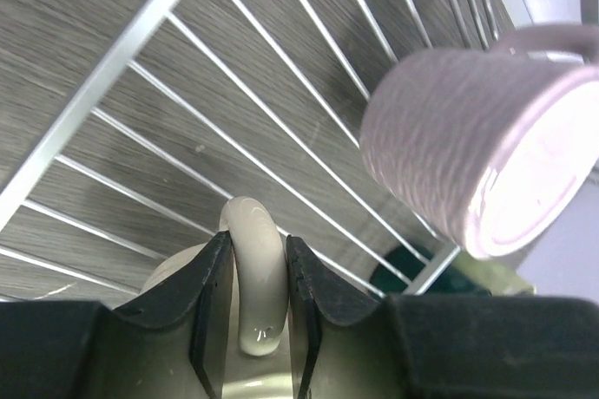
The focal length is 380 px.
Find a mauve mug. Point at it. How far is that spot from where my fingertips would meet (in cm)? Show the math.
Where the fingertips would meet: pixel (257, 240), depth ≈ 14.9 cm
Mauve mug: pixel (487, 123), depth ≈ 15.9 cm
Ahead = object depth - fingertip depth = 15.9 - 14.9 = 1.0 cm
Right of the fingertips ≈ 9.8 cm
Down from the fingertips ≈ -4.8 cm
Total distance = √(ahead² + right² + down²) = √(1.0² + 9.8² + (-4.8)²) = 11.0 cm
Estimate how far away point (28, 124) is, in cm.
17.7
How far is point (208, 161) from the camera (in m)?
0.235
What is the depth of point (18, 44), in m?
0.161
